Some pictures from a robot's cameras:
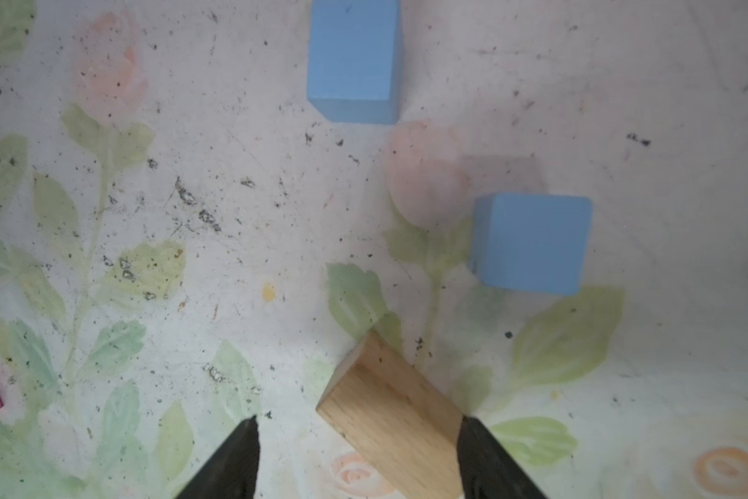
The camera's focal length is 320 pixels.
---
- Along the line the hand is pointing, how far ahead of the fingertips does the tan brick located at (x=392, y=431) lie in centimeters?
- Close to 1.8 cm.
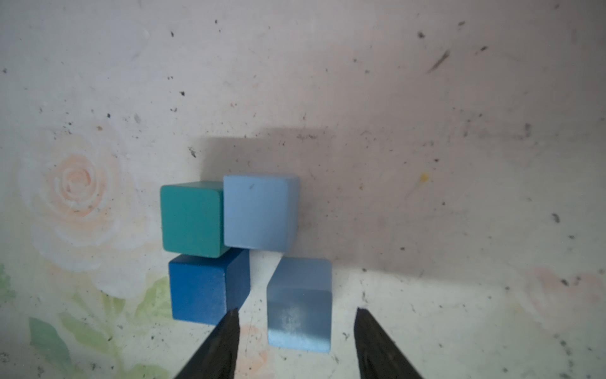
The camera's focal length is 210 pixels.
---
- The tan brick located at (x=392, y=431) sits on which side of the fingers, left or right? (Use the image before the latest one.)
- Looks like right.
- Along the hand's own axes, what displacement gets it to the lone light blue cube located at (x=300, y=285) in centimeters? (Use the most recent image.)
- The move is 0.2 cm to the right, 1.3 cm up and 0.7 cm forward.
